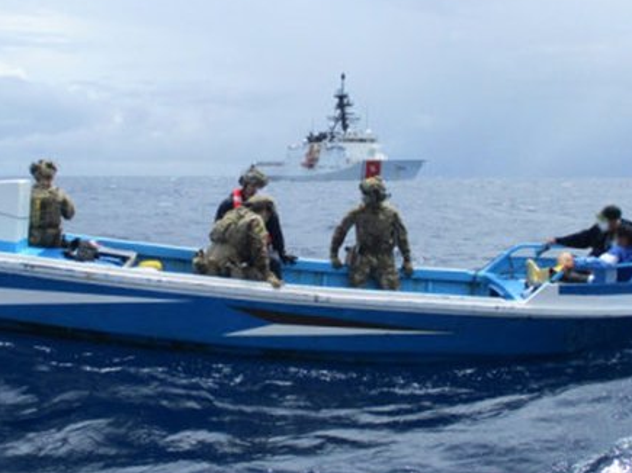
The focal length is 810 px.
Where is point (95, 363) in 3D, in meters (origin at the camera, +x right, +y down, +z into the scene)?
(-2.47, 1.43, 8.90)

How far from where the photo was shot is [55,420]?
7.10m

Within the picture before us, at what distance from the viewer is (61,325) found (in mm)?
9097

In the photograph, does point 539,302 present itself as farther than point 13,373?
Yes

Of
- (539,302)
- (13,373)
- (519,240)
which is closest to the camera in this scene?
(13,373)

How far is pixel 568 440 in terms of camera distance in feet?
23.9

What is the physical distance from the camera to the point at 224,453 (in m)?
6.62

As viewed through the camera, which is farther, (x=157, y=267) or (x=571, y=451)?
(x=157, y=267)

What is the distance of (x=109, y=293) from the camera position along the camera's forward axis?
8.96 metres

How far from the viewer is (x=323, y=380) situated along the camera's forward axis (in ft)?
29.4

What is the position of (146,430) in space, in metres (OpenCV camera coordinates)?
(-1.48, 1.69, 6.98)

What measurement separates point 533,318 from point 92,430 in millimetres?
5394

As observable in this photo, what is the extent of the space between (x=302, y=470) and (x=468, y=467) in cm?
131

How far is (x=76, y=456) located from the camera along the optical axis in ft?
20.8

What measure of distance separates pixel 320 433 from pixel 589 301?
438cm

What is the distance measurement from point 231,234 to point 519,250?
4.93 meters

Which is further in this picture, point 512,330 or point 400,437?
point 512,330

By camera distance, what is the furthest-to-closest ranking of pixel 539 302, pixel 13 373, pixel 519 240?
pixel 519 240 → pixel 539 302 → pixel 13 373

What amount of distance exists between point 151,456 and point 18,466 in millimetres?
1041

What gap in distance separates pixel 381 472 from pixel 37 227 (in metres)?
6.23

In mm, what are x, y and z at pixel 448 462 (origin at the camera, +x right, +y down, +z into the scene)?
(1043, 1803, 6665)

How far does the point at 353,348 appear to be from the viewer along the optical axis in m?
9.50

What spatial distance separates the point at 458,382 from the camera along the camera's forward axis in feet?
30.2
